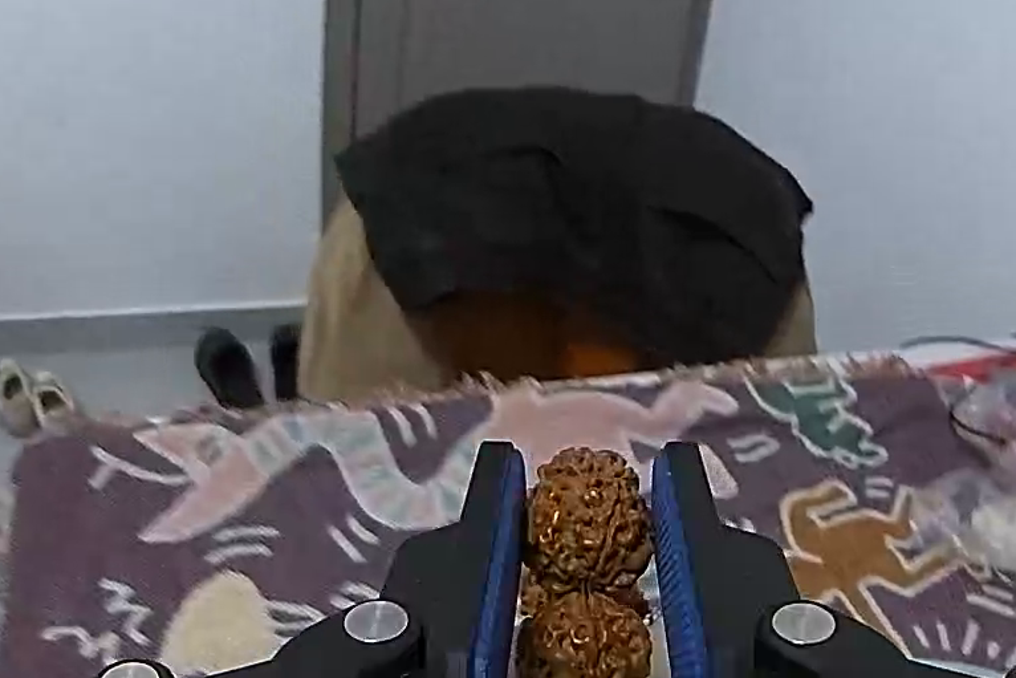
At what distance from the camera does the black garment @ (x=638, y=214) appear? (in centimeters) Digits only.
81.3

